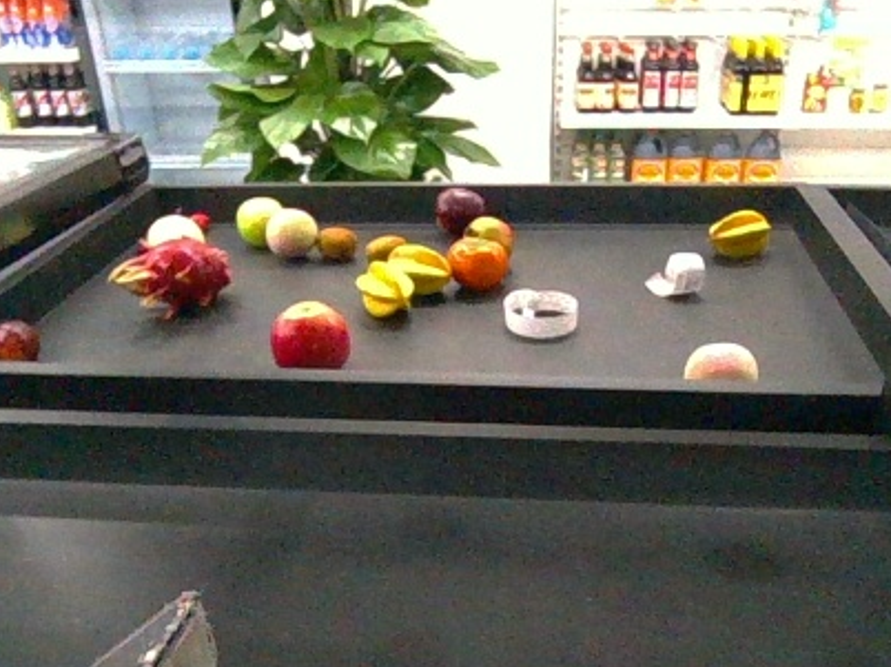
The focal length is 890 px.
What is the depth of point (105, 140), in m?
1.600
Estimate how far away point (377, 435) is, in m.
0.813
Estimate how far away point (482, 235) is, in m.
1.306
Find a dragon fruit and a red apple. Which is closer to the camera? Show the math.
Dragon fruit: pixel (180, 273), depth ~ 118.8 cm
Red apple: pixel (309, 329), depth ~ 104.3 cm
Comparison: 104.3 < 118.8
Answer: red apple
